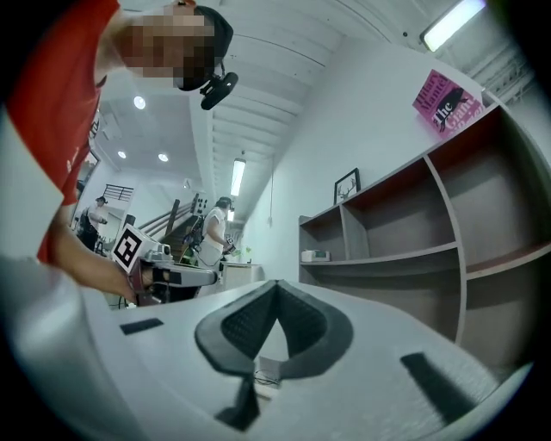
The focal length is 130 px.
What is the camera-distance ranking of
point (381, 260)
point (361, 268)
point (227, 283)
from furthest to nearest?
1. point (227, 283)
2. point (361, 268)
3. point (381, 260)

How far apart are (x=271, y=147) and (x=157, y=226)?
375.1cm

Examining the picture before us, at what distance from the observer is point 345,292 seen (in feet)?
1.593

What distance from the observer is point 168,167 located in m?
3.010

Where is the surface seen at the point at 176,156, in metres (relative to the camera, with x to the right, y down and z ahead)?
(-2.577, -1.575, 2.695)

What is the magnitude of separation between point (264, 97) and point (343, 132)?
3.769 feet

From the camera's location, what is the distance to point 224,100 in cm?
134.9

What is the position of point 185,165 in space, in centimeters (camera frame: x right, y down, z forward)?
(-254.8, -143.9, 306.5)

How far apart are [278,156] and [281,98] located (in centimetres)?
85.3

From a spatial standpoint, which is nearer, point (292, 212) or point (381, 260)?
point (381, 260)

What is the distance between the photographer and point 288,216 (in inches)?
48.29

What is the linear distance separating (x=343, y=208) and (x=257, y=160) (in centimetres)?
235.8

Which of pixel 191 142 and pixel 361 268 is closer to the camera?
pixel 361 268

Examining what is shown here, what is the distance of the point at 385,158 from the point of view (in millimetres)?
406

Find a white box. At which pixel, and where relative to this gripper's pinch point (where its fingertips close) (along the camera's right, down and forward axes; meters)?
[314,255], offset (0.189, 0.129, 0.487)

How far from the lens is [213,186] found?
2.932 m

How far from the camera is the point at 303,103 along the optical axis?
1.280 m

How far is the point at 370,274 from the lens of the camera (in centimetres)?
39.6
